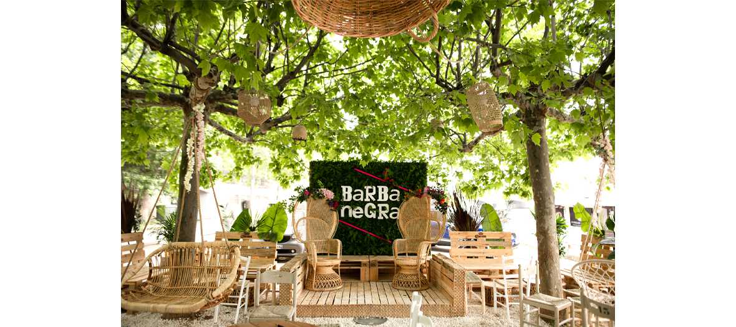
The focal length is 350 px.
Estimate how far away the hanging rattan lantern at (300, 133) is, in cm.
558.6
